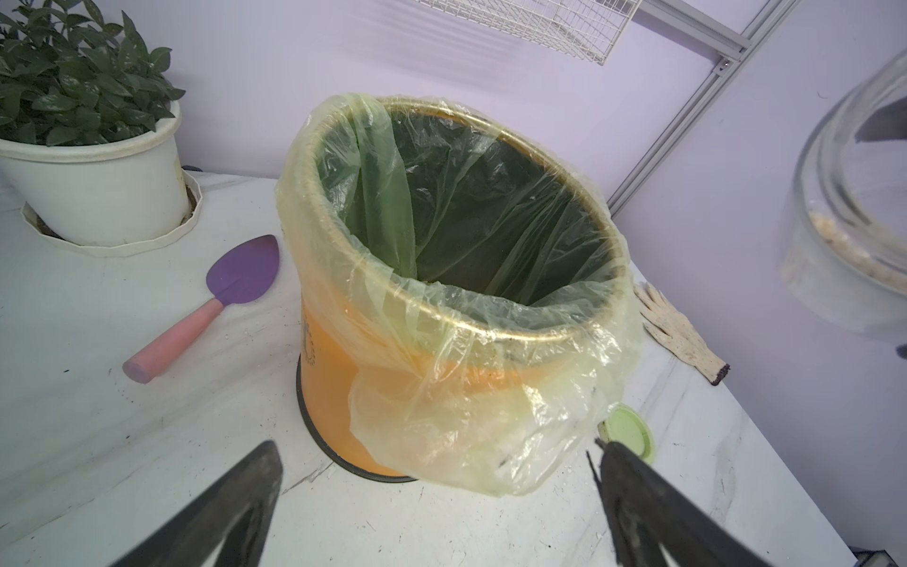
Under 20 cm from my fingertips to the pink handle? Answer: No.
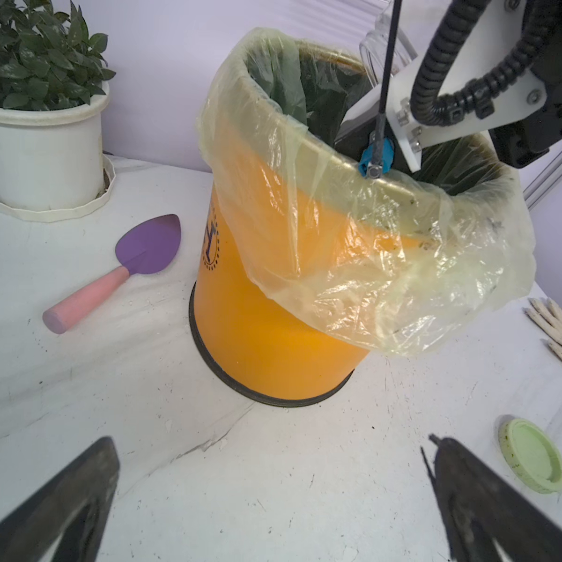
Under 10 cm from my fingertips to the pink handle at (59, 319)? Answer: No.
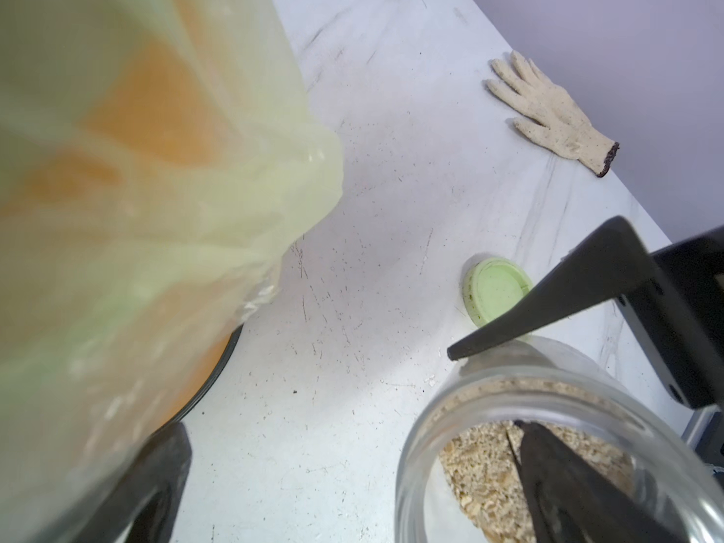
Under 20 cm from my fingertips to the pale green lid? Answer: No.
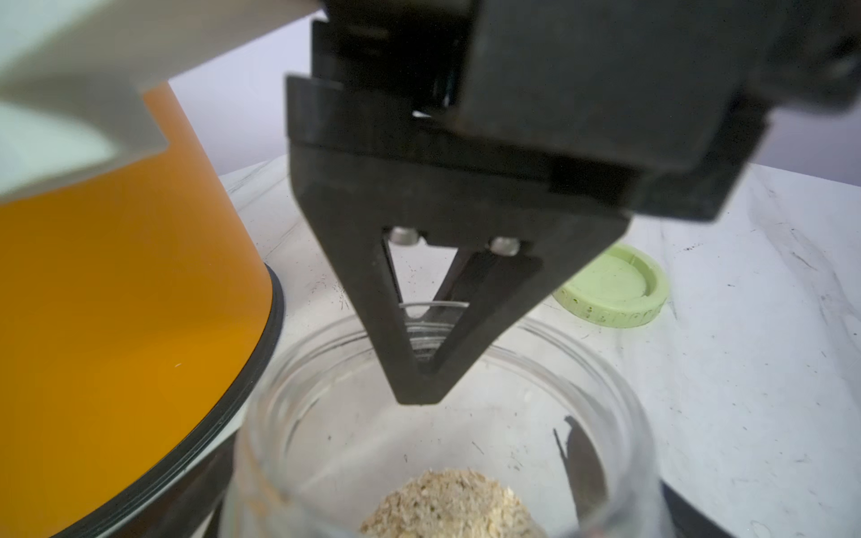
Under 17 cm from my fingertips to the jar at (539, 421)? Answer: Yes.
